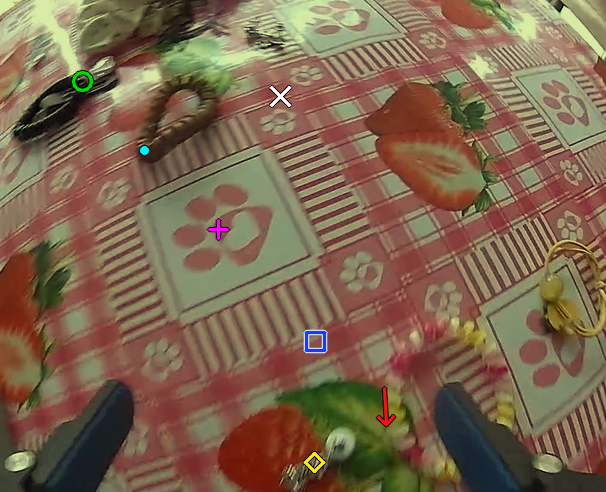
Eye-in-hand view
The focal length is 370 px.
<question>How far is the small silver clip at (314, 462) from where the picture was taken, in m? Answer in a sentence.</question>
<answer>The estimated depth of the small silver clip at (314, 462) from the camera is 0.14m.</answer>
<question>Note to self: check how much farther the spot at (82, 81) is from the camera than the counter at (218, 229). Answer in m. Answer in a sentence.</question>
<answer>The distance from the camera to the spot at (82, 81) minus the distance to the counter at (218, 229) comes out to 0.03m.</answer>
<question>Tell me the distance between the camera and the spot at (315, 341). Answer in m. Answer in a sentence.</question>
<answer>Judging by eye, the spot at (315, 341) is 0.16m from the camera.</answer>
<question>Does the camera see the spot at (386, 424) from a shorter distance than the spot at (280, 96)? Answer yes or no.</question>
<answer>Yes</answer>
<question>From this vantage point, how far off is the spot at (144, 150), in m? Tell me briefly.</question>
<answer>The scene depth at the spot at (144, 150) is 0.17m.</answer>
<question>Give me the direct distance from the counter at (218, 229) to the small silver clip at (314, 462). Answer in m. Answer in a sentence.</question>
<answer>The distance separating the counter at (218, 229) and the small silver clip at (314, 462) is roughly 0.12m.</answer>
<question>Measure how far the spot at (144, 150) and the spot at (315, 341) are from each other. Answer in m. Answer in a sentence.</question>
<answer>The distance of the spot at (144, 150) from the spot at (315, 341) is about 0.13m.</answer>
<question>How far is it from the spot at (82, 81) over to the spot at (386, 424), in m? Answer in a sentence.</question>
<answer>distance from the spot at (82, 81) to the spot at (386, 424) is roughly 0.27m</answer>
